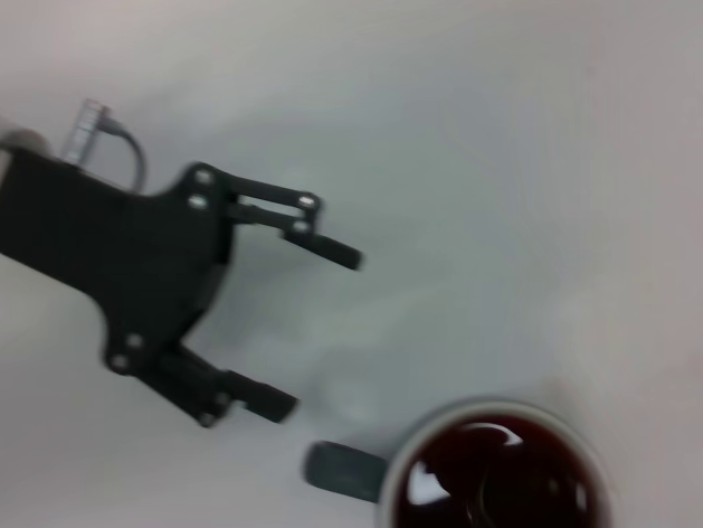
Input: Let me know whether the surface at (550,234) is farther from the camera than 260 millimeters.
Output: yes
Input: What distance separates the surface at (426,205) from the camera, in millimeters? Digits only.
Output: 357
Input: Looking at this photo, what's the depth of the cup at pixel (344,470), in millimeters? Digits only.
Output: 312
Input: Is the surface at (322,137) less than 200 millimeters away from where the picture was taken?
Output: no
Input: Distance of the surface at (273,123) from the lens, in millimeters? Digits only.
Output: 383
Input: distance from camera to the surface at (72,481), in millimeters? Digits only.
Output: 340
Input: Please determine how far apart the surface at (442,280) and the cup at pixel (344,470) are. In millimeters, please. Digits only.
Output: 105
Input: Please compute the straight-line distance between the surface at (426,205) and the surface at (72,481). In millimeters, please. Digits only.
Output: 226
